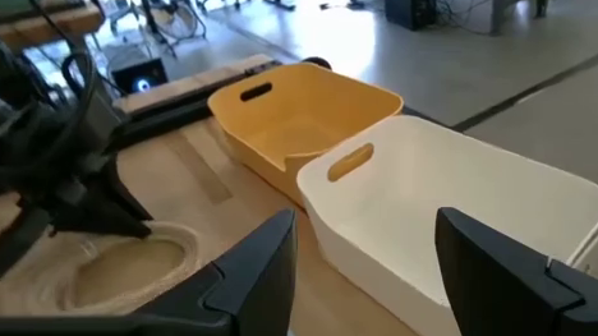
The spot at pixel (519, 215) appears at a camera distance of 1.0 ft.
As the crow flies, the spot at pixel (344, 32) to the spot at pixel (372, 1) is 2.5 ft.
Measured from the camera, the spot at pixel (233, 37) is 12.0 ft away.
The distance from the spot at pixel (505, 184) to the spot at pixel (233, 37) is 11.9 ft.
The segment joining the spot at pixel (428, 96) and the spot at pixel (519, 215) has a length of 6.9 ft.
